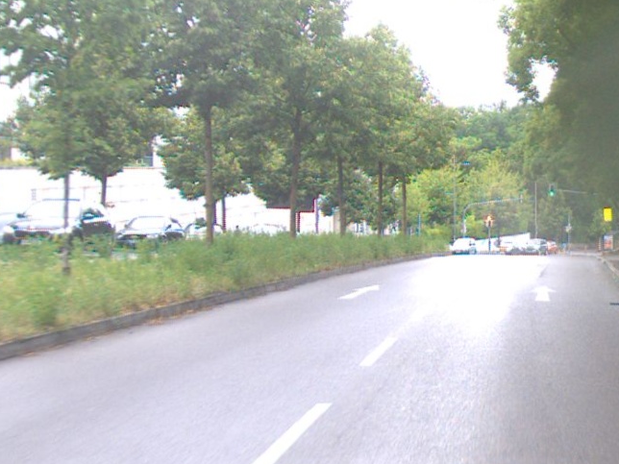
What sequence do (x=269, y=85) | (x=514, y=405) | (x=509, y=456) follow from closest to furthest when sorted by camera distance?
1. (x=509, y=456)
2. (x=514, y=405)
3. (x=269, y=85)

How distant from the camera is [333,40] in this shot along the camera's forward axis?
38.6 metres

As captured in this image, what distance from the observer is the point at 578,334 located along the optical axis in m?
18.5

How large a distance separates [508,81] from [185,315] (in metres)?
25.0

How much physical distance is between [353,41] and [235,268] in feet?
42.3

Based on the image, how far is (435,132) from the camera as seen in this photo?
184 ft

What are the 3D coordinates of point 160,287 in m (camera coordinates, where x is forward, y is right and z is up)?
(22.25, -2.04, -0.74)

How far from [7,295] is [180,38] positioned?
14844 mm

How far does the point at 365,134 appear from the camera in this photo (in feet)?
154

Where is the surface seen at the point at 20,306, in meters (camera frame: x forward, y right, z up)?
(17.80, -3.14, -0.78)

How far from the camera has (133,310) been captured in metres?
20.2

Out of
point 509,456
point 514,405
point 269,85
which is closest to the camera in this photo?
point 509,456

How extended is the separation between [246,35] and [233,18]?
47.3 inches

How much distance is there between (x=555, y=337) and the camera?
17944 millimetres

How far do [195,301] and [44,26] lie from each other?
14.0 feet

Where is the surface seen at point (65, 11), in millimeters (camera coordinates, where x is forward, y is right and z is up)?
(22790, -3421, 3001)

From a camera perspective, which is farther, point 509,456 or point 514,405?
point 514,405

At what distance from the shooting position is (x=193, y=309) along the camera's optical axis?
2288cm

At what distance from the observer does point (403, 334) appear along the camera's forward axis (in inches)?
724

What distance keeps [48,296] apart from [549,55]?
28930mm

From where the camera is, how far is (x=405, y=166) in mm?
55160
